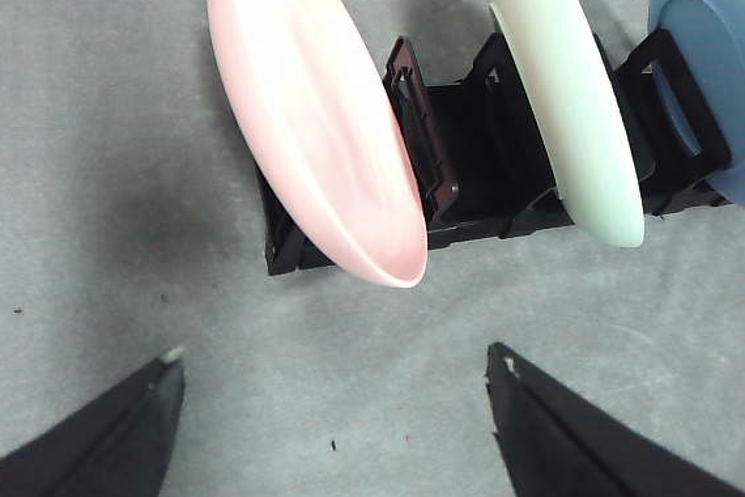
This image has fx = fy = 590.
Does the blue plate @ 697,4 have to shift right or left so it's in the horizontal middle of the photo?
Options: left | right
left
Determine whether the gripper, moving straight ahead, would miss the pink plate @ 305,89 by more than 4.7 cm. Is it so?
Options: No | Yes
No
Against the blue plate @ 697,4, is the pink plate @ 305,89 down or up in the picture?
Options: down | up
down
